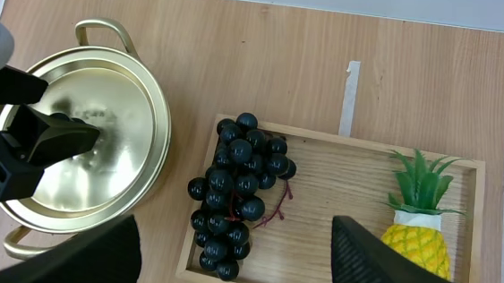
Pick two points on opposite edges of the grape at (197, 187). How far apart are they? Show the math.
True size ≈ 2.0 cm
Opposite edges: (197, 177), (197, 200)
Apparent size = 200 - 177 = 23 px
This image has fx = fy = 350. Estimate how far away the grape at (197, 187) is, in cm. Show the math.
Depth = focal length · true size / apparent size = 350 · 2.0 / 23 = 30.4 cm
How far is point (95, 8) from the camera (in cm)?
43.2
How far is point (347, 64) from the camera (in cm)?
38.4
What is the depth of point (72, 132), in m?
0.274
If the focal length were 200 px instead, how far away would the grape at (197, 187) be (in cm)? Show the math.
Depth = focal length · true size / apparent size = 200 · 2.0 / 23 = 17.4 cm
